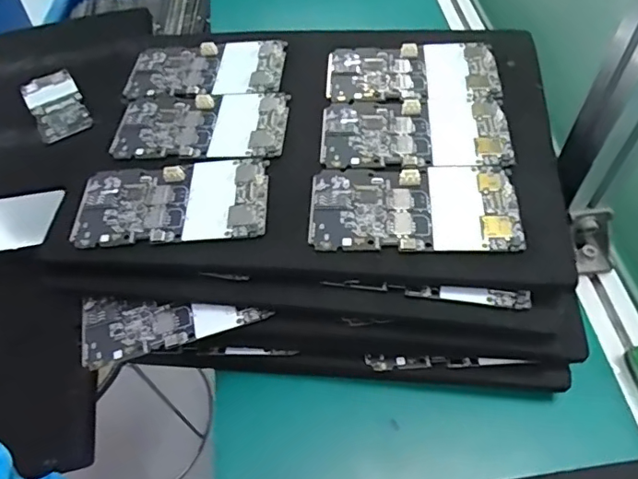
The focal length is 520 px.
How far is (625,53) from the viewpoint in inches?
12.71

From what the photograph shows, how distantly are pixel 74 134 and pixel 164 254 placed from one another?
402 mm

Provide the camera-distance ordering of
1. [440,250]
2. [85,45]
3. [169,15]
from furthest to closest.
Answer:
[169,15]
[85,45]
[440,250]

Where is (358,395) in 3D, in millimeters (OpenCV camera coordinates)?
(29, 116, 382)

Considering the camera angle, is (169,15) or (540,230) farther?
(169,15)

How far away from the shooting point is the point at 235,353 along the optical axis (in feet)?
1.22

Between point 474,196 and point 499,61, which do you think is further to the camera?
point 499,61

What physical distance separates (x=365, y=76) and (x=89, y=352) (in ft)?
0.94

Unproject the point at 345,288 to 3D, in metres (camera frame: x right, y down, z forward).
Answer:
(0.017, 0.031, 0.329)

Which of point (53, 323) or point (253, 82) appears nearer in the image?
point (253, 82)

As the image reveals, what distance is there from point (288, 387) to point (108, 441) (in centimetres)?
89.5

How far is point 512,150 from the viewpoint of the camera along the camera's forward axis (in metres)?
0.35

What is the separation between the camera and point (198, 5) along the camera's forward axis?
0.82 m

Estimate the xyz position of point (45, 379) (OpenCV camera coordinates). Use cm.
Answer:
(-31.3, 16.0, 59.1)

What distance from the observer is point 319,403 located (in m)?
0.39

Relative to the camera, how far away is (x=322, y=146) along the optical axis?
36.8 cm

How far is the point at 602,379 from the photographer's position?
0.40m

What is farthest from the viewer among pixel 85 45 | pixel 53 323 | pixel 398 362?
pixel 85 45

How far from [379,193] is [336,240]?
4.6cm

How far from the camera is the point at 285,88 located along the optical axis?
0.41m

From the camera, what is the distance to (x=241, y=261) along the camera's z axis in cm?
33.0

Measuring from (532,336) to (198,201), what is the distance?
23.3 centimetres

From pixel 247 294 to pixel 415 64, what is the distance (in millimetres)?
228
